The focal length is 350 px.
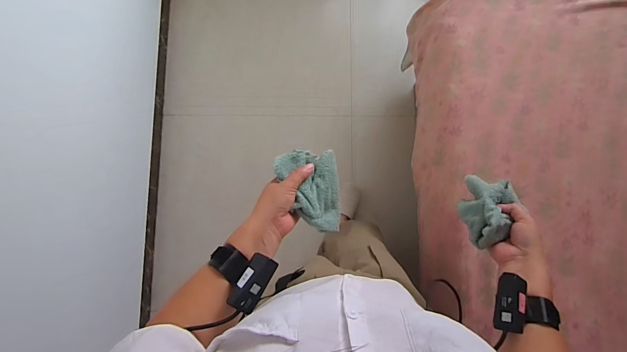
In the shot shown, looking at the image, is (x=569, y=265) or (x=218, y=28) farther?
(x=218, y=28)

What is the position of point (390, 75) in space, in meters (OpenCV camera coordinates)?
(0.346, -0.451, 1.597)

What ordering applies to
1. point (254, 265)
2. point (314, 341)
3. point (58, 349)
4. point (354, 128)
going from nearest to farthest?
point (314, 341)
point (254, 265)
point (58, 349)
point (354, 128)

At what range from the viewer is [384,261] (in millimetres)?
842

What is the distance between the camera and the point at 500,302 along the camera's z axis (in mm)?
459

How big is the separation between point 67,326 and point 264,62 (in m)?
1.310

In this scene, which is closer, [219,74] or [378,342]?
[378,342]

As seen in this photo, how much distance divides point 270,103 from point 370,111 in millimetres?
460

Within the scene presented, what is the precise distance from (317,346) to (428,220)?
81.1 cm

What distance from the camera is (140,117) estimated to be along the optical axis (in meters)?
1.375

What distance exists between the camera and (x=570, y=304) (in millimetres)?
930

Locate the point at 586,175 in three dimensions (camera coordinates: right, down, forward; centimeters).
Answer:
(72.7, -0.2, 94.7)

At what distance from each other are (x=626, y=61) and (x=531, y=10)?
0.987ft

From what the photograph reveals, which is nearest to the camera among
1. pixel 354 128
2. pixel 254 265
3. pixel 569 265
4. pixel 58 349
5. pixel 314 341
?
pixel 314 341

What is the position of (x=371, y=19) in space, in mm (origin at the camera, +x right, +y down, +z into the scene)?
(270, -723, 1649)

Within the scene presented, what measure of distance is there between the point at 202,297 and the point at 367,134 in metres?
1.197

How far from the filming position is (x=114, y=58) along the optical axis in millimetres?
1217

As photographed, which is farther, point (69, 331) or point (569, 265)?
point (69, 331)

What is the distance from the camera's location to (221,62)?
5.475ft

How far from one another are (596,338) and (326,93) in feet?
4.128

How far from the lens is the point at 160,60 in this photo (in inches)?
61.13

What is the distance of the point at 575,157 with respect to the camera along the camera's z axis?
94.8 centimetres

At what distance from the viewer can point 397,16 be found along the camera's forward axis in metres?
1.660
